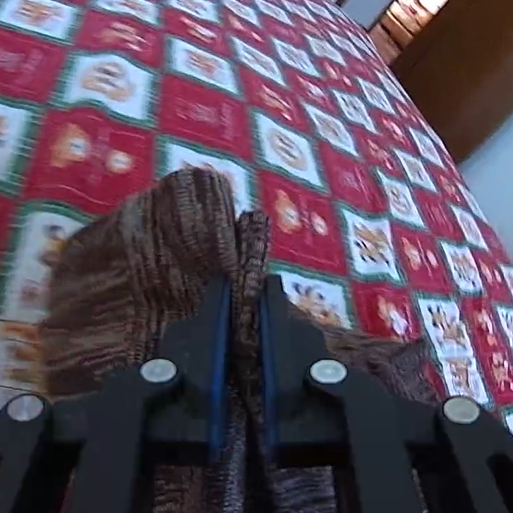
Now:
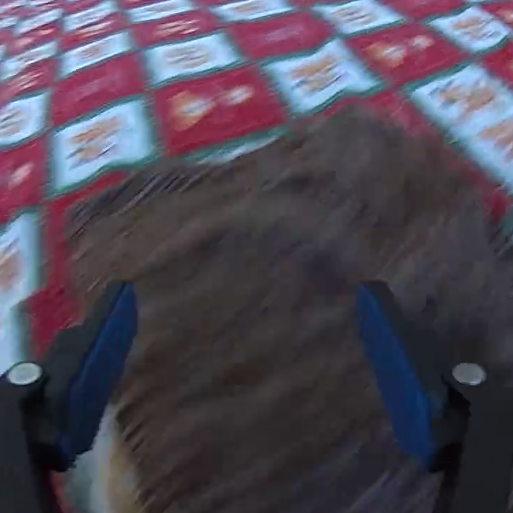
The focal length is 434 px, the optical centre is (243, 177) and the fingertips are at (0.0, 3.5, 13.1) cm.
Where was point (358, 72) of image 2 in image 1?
[393, 260]
